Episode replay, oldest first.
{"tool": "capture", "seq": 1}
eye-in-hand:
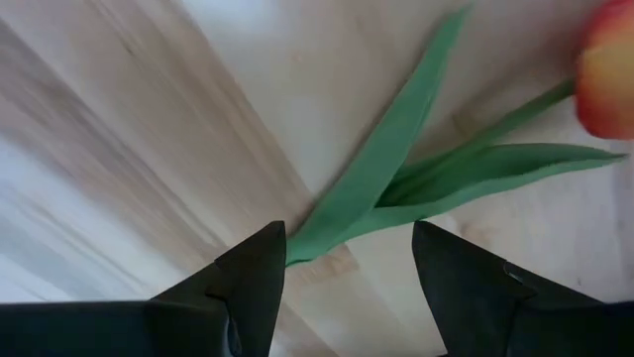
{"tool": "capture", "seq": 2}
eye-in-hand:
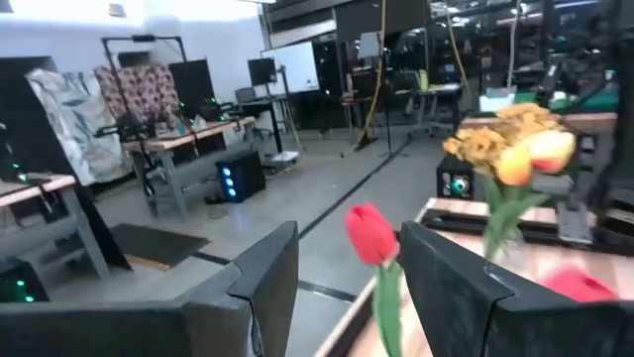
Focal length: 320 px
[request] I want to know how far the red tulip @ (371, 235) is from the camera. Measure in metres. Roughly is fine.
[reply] 0.23
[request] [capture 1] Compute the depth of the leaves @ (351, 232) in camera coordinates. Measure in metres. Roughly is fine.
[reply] 0.12
